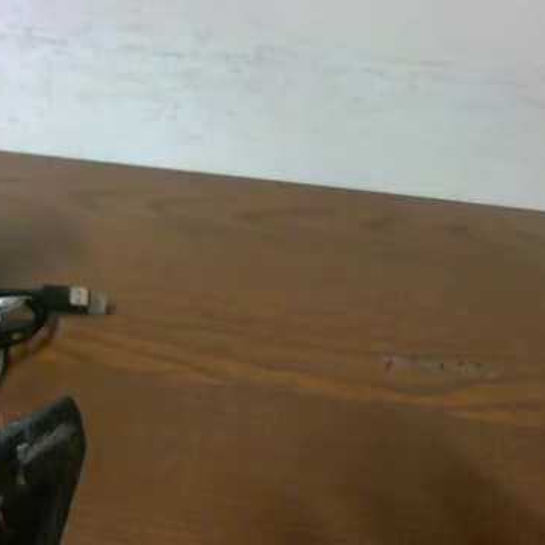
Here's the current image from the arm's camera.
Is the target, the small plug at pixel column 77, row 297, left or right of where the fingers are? left
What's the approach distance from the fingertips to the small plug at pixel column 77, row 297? 25.3 centimeters
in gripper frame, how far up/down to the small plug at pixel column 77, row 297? down: 10.0 centimeters
